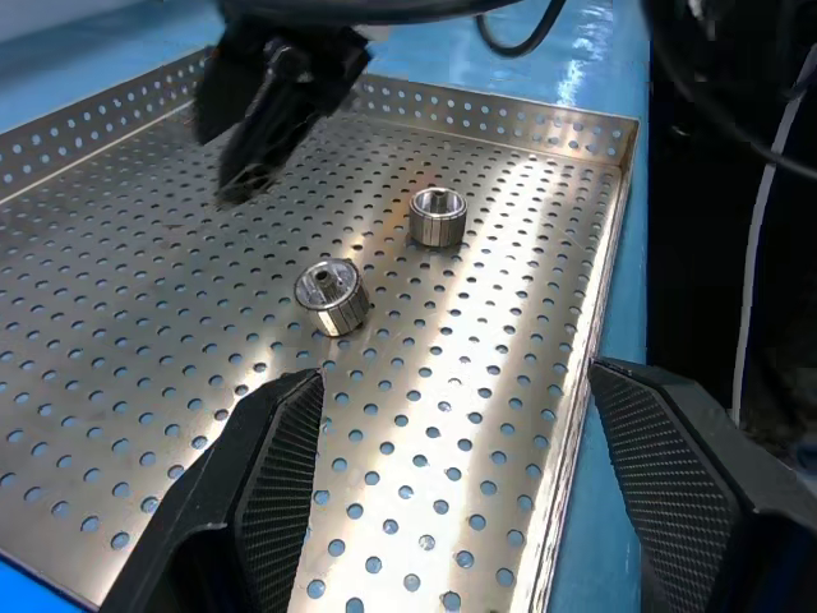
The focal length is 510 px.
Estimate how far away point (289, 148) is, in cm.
24.8
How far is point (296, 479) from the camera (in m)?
0.085
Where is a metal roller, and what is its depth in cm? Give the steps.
Pixel: (329, 290)
Endpoints: (316, 263), (350, 330)
Apparent size = sqrt((350 - 316)^2 + (330 - 263)^2) = 75 px
True size ≈ 4.0 cm
Distance = focal length * true size / apparent size = 510 * 4.0 / 75 = 27.2 cm
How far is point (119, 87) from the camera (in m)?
0.394
